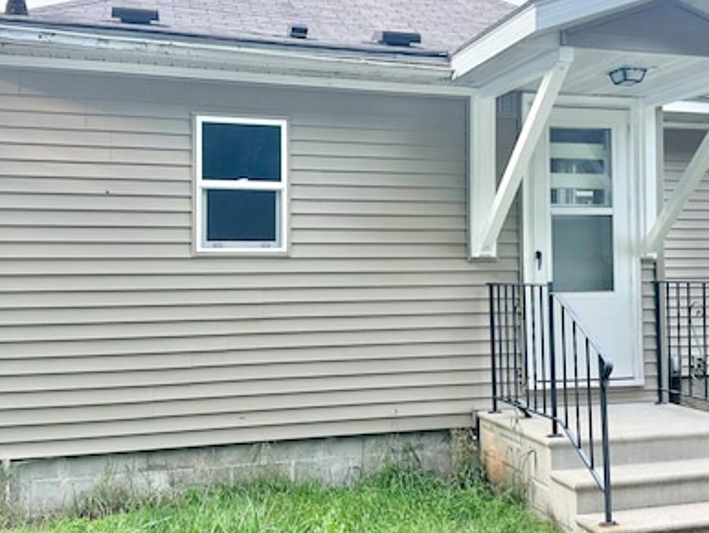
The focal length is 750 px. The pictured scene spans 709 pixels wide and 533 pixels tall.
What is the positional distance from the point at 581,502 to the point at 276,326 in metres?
2.26

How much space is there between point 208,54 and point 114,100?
2.37 feet

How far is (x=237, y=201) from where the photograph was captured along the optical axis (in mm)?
5216

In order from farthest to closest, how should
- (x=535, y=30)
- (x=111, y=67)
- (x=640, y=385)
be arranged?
(x=640, y=385), (x=111, y=67), (x=535, y=30)

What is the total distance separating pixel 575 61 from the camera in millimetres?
4880

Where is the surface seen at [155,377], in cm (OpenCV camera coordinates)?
(-131, 73, 502)

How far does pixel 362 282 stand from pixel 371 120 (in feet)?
3.83

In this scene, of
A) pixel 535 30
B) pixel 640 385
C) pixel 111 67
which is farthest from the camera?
pixel 640 385

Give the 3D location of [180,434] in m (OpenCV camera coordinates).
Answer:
(-1.14, 1.10, 5.05)

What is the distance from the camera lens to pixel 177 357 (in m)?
5.06

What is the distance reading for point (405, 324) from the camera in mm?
5431

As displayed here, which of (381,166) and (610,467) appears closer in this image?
(610,467)

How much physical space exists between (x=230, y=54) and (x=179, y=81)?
460mm

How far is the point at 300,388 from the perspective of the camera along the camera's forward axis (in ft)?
17.2

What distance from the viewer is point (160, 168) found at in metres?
5.04

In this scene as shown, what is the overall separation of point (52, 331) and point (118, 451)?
0.88 meters

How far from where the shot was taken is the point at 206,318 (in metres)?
5.12

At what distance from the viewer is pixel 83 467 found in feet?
16.2

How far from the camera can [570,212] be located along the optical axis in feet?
19.0

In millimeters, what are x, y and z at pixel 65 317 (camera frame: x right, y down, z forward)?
(-1844, 318, 4881)

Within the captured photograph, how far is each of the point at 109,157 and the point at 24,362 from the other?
1403mm

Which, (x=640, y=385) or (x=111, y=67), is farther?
(x=640, y=385)
